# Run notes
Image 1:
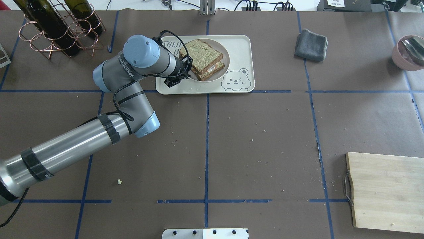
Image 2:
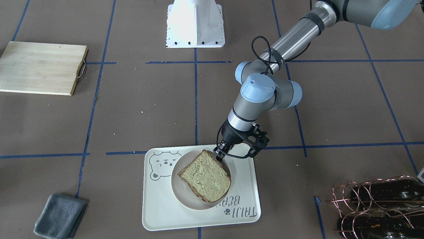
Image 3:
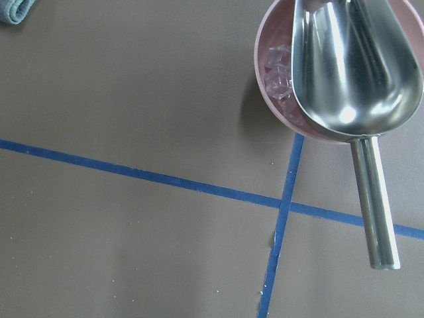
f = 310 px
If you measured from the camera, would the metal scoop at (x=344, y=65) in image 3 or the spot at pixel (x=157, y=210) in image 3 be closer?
The metal scoop at (x=344, y=65) in image 3
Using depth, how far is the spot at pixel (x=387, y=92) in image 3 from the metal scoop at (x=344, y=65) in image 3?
Around 39 mm
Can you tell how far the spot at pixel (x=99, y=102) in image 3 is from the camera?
Around 338 mm
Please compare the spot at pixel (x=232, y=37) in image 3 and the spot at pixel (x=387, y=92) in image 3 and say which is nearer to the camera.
The spot at pixel (x=387, y=92) in image 3
